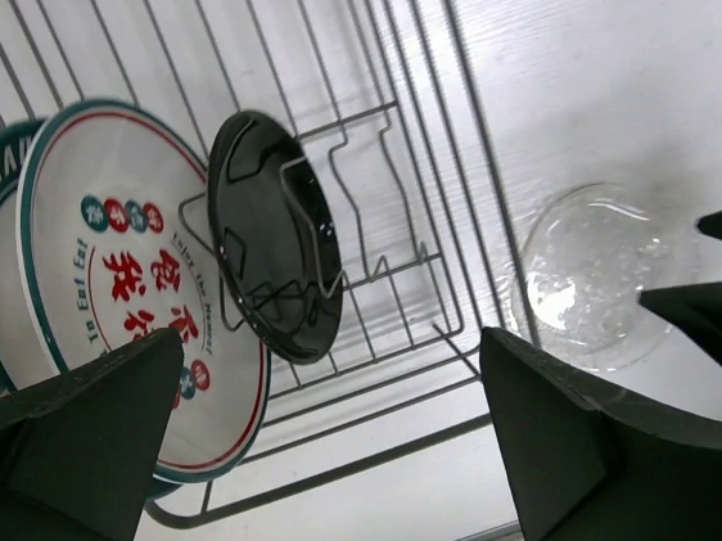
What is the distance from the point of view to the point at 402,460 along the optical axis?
0.422m

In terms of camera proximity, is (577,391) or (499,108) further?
(499,108)

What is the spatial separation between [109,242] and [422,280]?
0.737ft

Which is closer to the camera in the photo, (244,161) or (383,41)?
(244,161)

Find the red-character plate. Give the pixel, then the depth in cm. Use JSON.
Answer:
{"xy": [125, 289], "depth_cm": 24.4}

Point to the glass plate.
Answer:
(594, 276)

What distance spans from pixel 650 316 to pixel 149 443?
414 mm

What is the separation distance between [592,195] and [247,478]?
14.03 inches

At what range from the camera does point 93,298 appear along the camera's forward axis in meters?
0.220

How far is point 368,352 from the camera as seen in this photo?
0.394 meters

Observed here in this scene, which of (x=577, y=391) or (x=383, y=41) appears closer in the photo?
(x=577, y=391)

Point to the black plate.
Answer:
[276,253]

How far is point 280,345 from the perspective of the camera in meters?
0.259

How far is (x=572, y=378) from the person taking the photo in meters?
0.100

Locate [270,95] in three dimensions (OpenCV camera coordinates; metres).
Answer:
(-0.062, -0.120, 0.345)

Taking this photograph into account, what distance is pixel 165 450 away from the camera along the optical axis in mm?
221

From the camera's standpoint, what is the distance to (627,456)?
0.072m

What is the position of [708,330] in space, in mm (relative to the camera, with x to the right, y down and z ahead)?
(214, 37, 313)

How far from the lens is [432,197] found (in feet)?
1.230

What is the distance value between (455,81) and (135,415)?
31.8 cm
